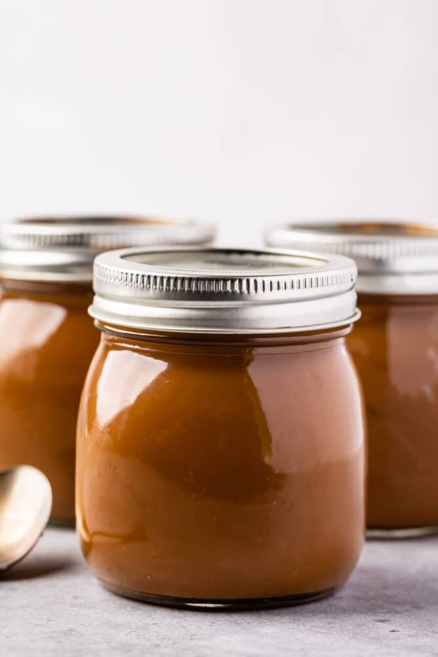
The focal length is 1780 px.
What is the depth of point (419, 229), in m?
0.627
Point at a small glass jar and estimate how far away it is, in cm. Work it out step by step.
Location: (221, 427)
Endpoints: (221, 606), (223, 252)
Apparent size = √((223 - 221)² + (606 - 252)²) = 354 px
Real size ≈ 9.6 cm
Distance from the camera = focal length × real size / apparent size = 1780 × 9.6 / 354 = 48.3 cm
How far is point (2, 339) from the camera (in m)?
0.567
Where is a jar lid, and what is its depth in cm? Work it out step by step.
Location: (224, 290)
Endpoints: (94, 288), (354, 292)
Apparent size = √((354 - 94)² + (292 - 288)²) = 260 px
Real size ≈ 7.1 cm
Distance from the camera = focal length × real size / apparent size = 1780 × 7.1 / 260 = 48.6 cm
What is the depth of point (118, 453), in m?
0.485
